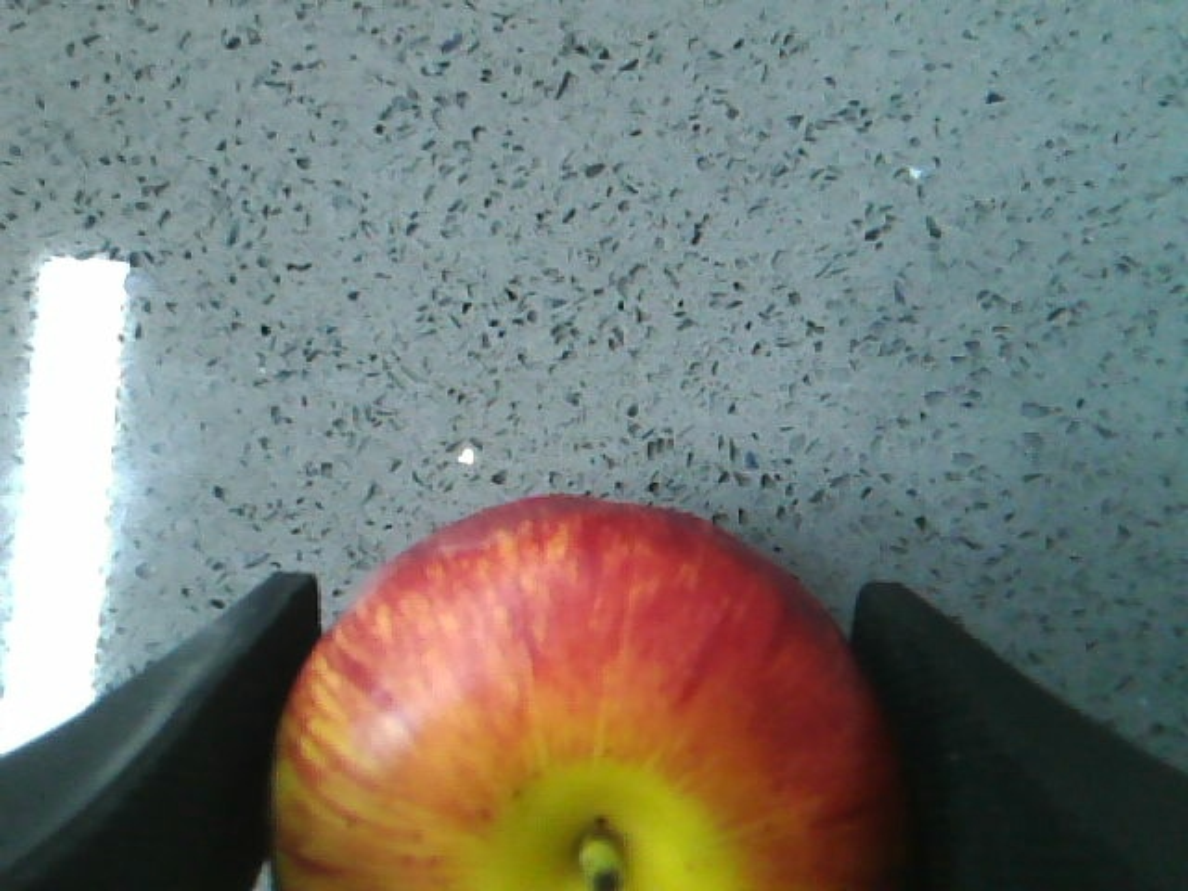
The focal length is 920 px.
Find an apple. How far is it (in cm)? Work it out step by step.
Position in the image: (580, 695)
Edge pixels: (292, 693), (871, 693)
Size in pixels = 871 − 292 = 579 px
Physical size ≈ 5.8 cm
Distance from the camera = focal length × physical size / size in pixels = 920 × 5.8 / 579 = 9.2 cm
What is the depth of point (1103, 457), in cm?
15.5
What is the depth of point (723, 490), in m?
0.153
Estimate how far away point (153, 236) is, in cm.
15.7
